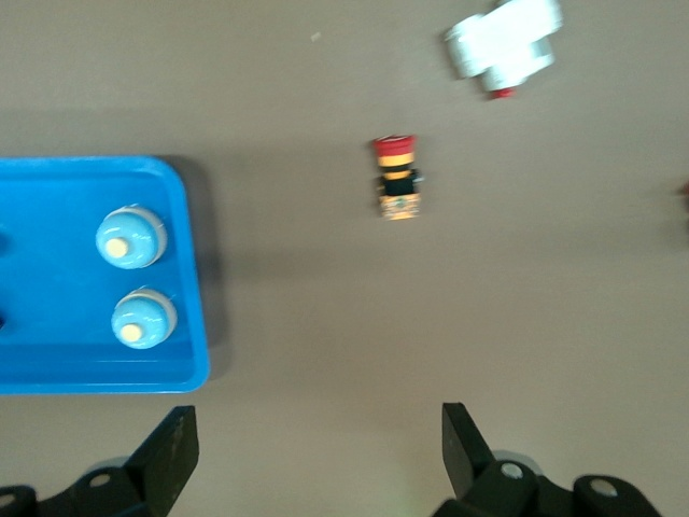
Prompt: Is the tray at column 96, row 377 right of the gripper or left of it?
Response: left

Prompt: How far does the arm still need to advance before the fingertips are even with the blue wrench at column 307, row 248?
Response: not in the image

